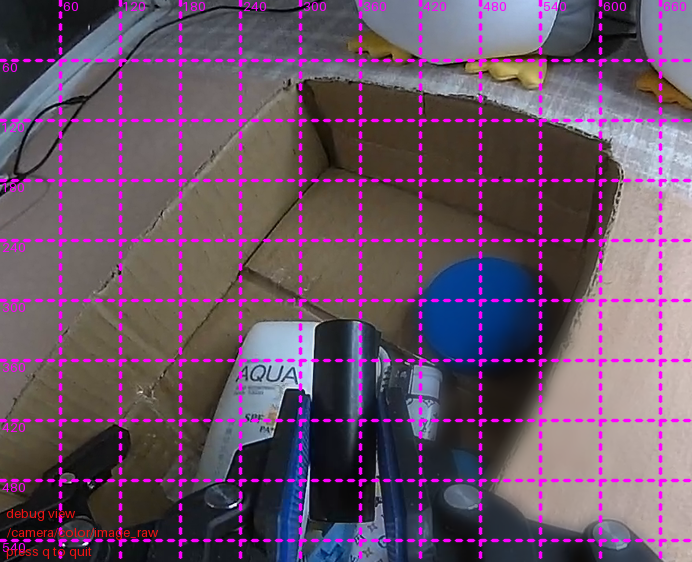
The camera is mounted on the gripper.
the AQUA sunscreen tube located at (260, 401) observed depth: 18.3 cm.
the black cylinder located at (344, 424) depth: 11.4 cm.
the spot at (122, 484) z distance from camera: 20.5 cm.
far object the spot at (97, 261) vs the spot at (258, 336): The spot at (97, 261).
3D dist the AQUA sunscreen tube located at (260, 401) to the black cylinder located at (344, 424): 7.7 cm.
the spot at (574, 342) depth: 19.3 cm.
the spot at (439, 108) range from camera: 20.4 cm.
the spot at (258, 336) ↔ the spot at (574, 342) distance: 13.9 cm.
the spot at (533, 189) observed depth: 20.4 cm.
